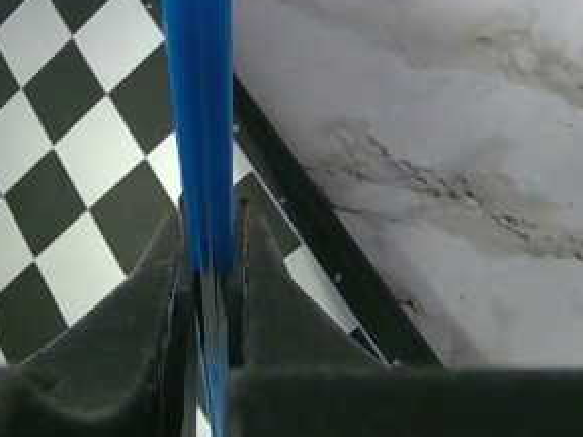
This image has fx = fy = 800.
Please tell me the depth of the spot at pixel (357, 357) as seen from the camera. Approx. 85 millimeters
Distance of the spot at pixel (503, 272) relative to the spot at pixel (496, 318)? Approx. 16 millimeters
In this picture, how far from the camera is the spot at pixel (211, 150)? Approx. 96 millimeters
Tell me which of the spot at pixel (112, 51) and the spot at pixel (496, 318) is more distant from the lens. The spot at pixel (112, 51)
